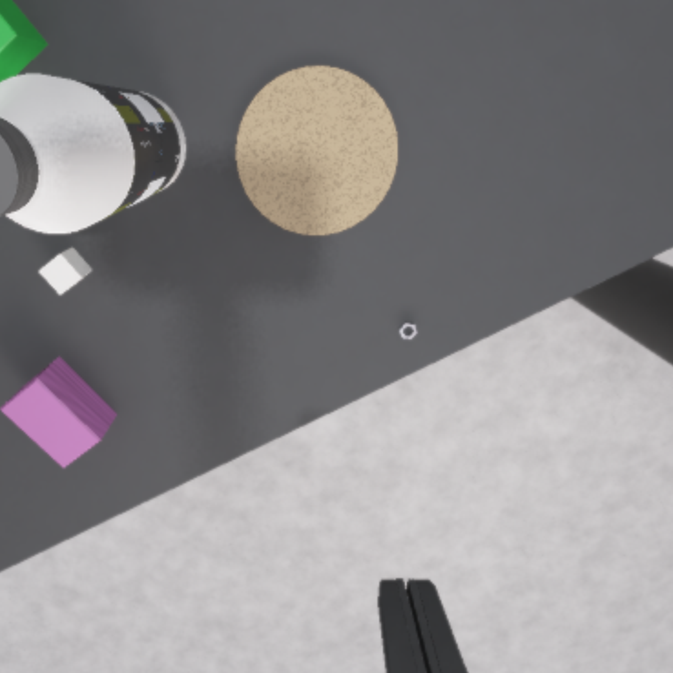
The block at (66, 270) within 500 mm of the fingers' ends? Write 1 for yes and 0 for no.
1

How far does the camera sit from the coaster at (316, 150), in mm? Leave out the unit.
306

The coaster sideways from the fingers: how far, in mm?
left: 9

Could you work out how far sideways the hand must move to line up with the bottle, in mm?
left: 100

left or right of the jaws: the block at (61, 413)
left

